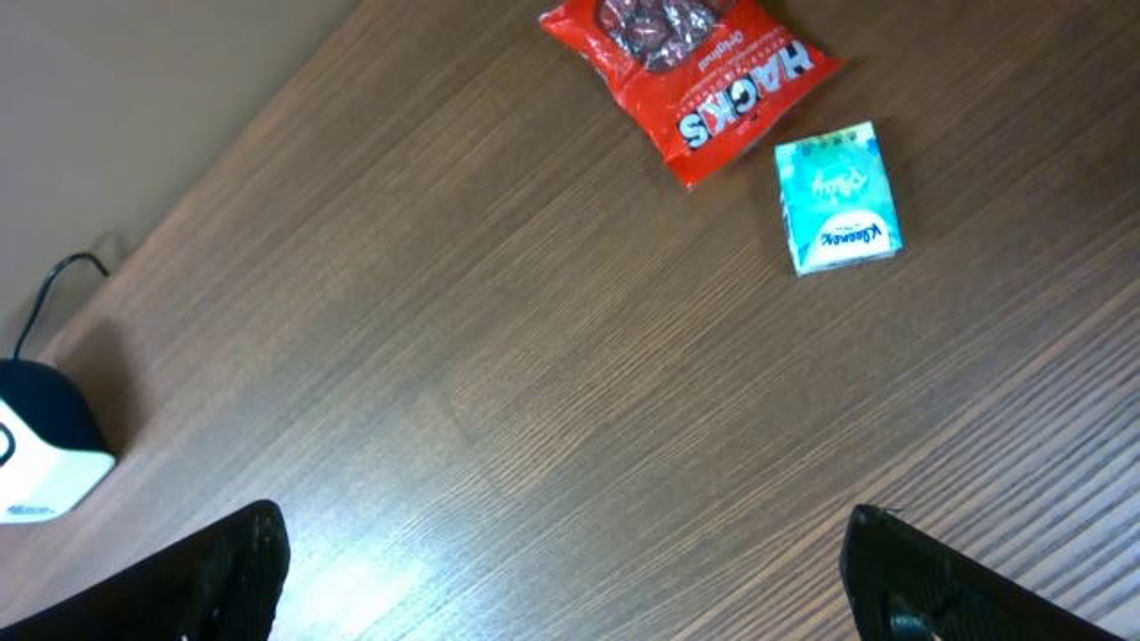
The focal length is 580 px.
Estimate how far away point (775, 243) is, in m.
0.350
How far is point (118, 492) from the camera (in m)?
0.477
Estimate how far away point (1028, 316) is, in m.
0.306
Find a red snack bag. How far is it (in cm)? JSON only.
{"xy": [706, 68], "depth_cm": 34.7}
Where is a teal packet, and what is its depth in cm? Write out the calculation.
Location: (841, 219)
Edge pixels: (820, 135), (850, 263)
Size in the image = √((850 − 820)² + (263 − 135)²) = 131 px
Physical size ≈ 7.4 cm
Depth = focal length × physical size ÷ size in the image = 580 × 7.4 ÷ 131 = 32.8 cm
